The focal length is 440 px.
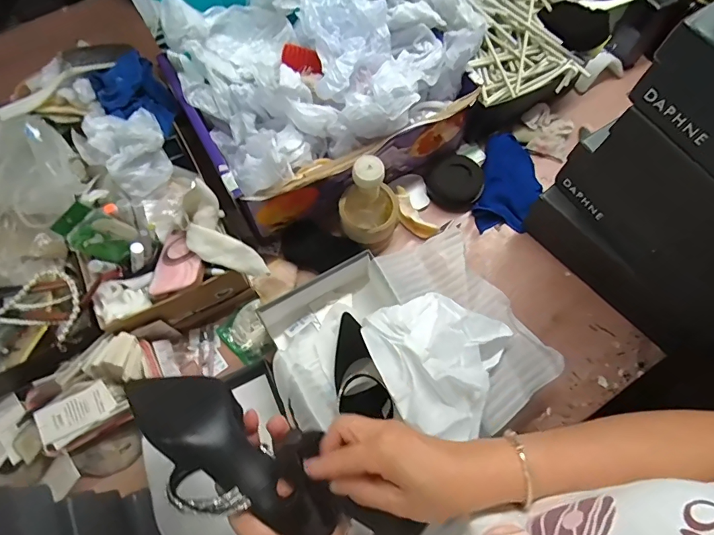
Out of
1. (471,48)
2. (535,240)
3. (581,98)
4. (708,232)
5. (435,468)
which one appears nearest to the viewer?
(435,468)

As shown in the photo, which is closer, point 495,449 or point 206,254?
point 495,449

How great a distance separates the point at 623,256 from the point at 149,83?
731 millimetres

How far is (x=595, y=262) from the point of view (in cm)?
65.2

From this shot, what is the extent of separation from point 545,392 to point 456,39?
0.515 metres

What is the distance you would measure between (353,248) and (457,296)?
6.94 inches

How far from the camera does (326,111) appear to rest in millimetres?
569

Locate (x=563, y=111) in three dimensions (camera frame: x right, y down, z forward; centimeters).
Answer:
(39.2, -29.5, 82.5)

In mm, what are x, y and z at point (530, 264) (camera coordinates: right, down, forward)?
(278, -5, 698)

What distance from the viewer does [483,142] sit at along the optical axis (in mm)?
767

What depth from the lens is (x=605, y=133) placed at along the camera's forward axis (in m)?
0.505

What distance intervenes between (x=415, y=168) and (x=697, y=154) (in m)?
0.392

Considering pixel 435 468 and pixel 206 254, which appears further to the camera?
pixel 206 254

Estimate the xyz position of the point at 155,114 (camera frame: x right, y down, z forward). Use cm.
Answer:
(-30.1, -22.8, 64.9)

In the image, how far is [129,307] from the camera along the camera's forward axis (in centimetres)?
56.1

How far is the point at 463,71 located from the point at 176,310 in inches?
21.18

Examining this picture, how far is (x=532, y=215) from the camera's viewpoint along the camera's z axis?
71.3 centimetres

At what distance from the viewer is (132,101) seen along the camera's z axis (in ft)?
2.129

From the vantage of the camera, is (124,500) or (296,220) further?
(296,220)

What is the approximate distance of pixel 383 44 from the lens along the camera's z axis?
0.611 m

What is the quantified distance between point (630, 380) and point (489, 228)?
0.990 feet

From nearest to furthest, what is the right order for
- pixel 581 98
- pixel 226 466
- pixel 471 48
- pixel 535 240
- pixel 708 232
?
pixel 226 466
pixel 708 232
pixel 471 48
pixel 535 240
pixel 581 98

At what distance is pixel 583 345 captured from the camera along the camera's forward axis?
0.646 m
